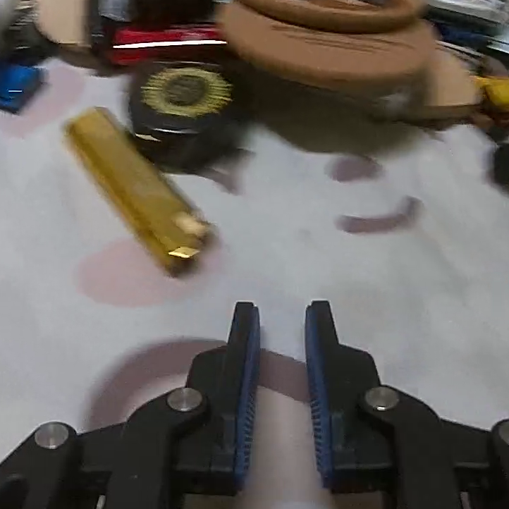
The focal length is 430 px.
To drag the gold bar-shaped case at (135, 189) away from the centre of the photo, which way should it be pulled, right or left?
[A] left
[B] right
[A]
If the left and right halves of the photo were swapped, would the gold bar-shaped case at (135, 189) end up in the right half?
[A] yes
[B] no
[A]
